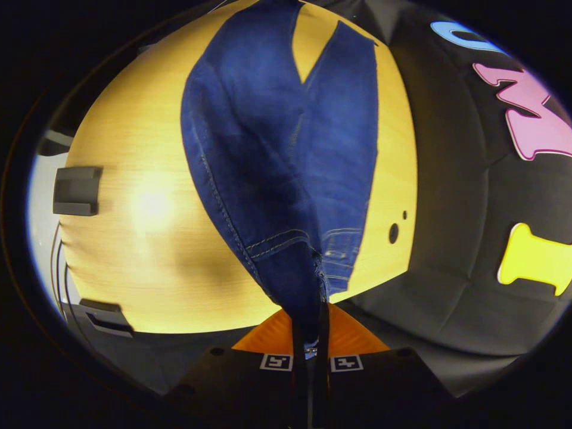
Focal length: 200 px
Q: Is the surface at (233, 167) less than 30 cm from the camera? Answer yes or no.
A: yes
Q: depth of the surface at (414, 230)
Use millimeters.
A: Looks like 485 mm.
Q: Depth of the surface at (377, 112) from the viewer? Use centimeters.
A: I'd estimate 34.8 cm.
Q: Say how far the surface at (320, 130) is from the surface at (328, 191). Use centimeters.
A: Estimated: 11.5 cm.
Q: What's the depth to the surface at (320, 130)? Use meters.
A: I'd estimate 0.277 m.
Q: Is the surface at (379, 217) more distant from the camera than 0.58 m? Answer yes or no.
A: no
